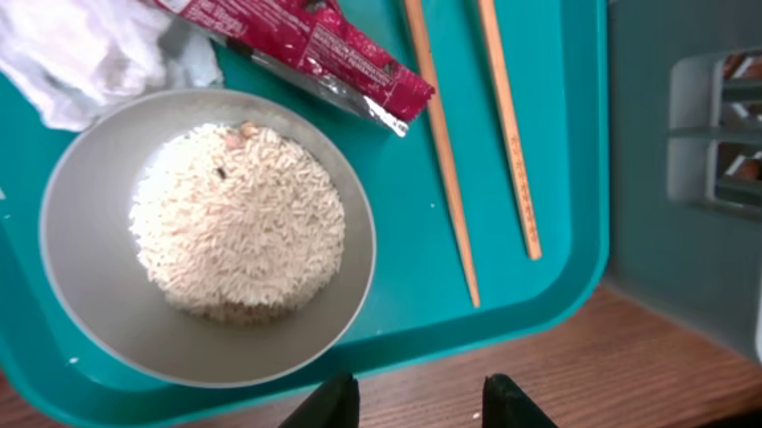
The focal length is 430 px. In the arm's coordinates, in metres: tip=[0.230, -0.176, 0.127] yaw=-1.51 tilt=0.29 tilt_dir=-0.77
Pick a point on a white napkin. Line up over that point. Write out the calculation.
White napkin: pixel (93, 53)
Where the gripper would land: (373, 259)
Error right in the picture ≈ -0.101 m
Error up in the picture ≈ 0.081 m
Picture right, in the arm's axes = (cos(yaw), sin(yaw)) = (cos(-1.51), sin(-1.51)) = (0.061, -0.998)
Picture up, in the arm's axes = (-sin(yaw), cos(yaw)) = (0.998, 0.061)
Move = error right × picture right + error up × picture up = -0.101 × (0.061, -0.998) + 0.081 × (0.998, 0.061) = (0.075, 0.106) m
Goal = tip + move = (0.230, -0.176) + (0.075, 0.106) = (0.305, -0.070) m
Distance to move = √(0.075² + 0.106²) = 0.130 m
Lined up before the move (within 0.02 m)? 0.130 ≥ 0.02, so no
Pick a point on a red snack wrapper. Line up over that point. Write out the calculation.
Red snack wrapper: pixel (296, 35)
Where the gripper would land: (373, 259)
Error right in the picture ≈ -0.028 m
Error up in the picture ≈ 0.089 m
Picture right, in the arm's axes = (cos(yaw), sin(yaw)) = (cos(-1.51), sin(-1.51)) = (0.061, -0.998)
Picture up, in the arm's axes = (-sin(yaw), cos(yaw)) = (0.998, 0.061)
Move = error right × picture right + error up × picture up = -0.028 × (0.061, -0.998) + 0.089 × (0.998, 0.061) = (0.087, 0.033) m
Goal = tip + move = (0.230, -0.176) + (0.087, 0.033) = (0.317, -0.143) m
Distance to move = √(0.087² + 0.033²) = 0.093 m
Lined up before the move (within 0.02 m)? 0.093 ≥ 0.02, so no
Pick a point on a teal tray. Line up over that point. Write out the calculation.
Teal tray: pixel (419, 323)
Where the gripper would land: (373, 259)
Error right in the picture ≈ 0.030 m
Error up in the picture ≈ -0.053 m
Picture right, in the arm's axes = (cos(yaw), sin(yaw)) = (cos(-1.51), sin(-1.51)) = (0.061, -0.998)
Picture up, in the arm's axes = (-sin(yaw), cos(yaw)) = (0.998, 0.061)
Move = error right × picture right + error up × picture up = 0.030 × (0.061, -0.998) + (-0.053) × (0.998, 0.061) = (-0.051, -0.033) m
Goal = tip + move = (0.230, -0.176) + (-0.051, -0.033) = (0.179, -0.209) m
Distance to move = √((-0.051)² + (-0.033)²) = 0.061 m
Lined up before the move (within 0.02 m)? 0.061 ≥ 0.02, so no
